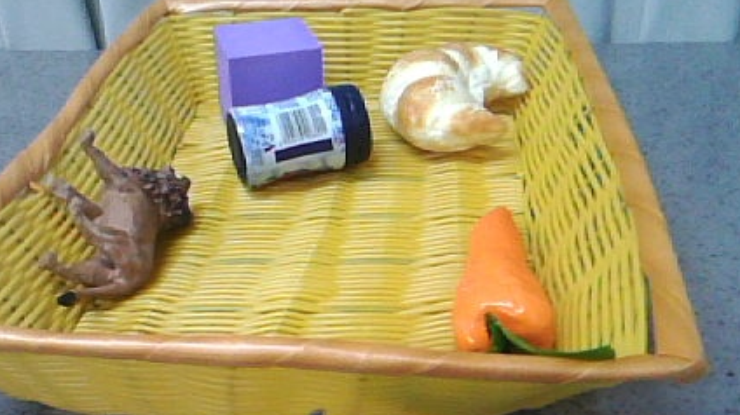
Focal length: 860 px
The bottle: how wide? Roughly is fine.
about 4 centimeters

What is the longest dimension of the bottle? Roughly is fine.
about 8 centimeters

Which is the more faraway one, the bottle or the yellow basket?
the bottle

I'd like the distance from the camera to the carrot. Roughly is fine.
about 34 centimeters

